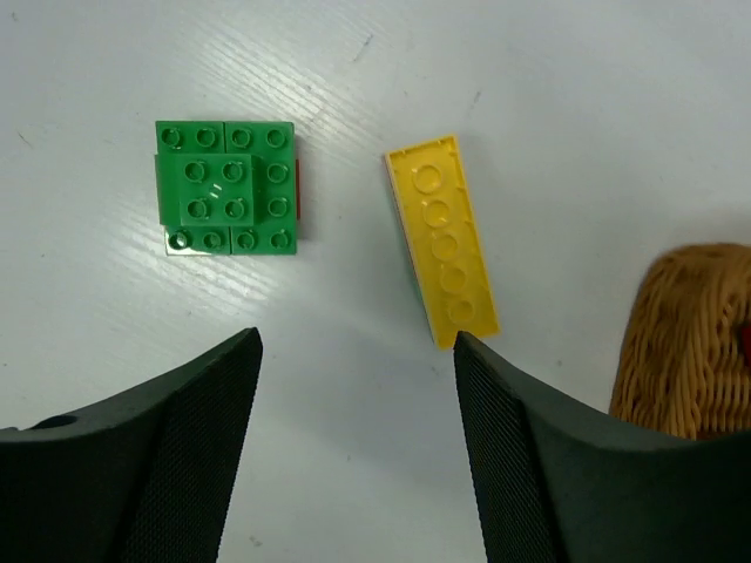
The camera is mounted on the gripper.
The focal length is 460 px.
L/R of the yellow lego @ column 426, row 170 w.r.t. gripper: right
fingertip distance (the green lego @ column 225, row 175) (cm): 10
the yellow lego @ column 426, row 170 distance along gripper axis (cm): 9
